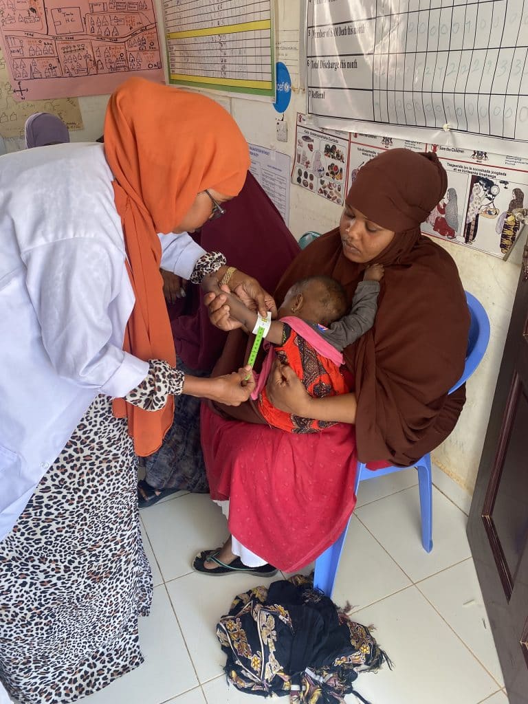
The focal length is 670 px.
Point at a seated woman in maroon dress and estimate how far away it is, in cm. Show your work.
Location: (379, 364)
Endpoints: (253, 572), (443, 170)
Apparent span = sqrt((443 - 253)^2 + (572 - 170)^2) = 445 px
Real span ≈ 105.2 cm
Distance from the camera = focal length * real span / apparent span = 670 * 105.2 / 445 = 158.4 cm
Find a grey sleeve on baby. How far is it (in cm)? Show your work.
Location: (355, 317)
Endpoints: (335, 348), (378, 282)
Apparent span = sqrt((378 - 335)^2 + (348 - 282)^2) = 79 px
Real span ≈ 18.0 cm
Distance from the camera = focal length * real span / apparent span = 670 * 18.0 / 79 = 152.7 cm
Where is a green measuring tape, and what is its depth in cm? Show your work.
Location: (258, 339)
Endpoints: (245, 377), (268, 313)
Apparent span = sqrt((268 - 245)^2 + (377 - 313)^2) = 68 px
Real span ≈ 16.0 cm
Distance from the camera = focal length * real span / apparent span = 670 * 16.0 / 68 = 157.6 cm
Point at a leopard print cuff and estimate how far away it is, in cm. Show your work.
Location: (157, 386)
Endpoints: (133, 405), (177, 369)
Apparent span = sqrt((177 - 133)^2 + (405 - 369)^2) = 57 px
Real span ≈ 10.8 cm
Distance from the camera = focal length * real span / apparent span = 670 * 10.8 / 57 = 126.9 cm
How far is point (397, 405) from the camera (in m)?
1.525
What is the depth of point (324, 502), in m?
1.634
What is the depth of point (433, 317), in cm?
152.7
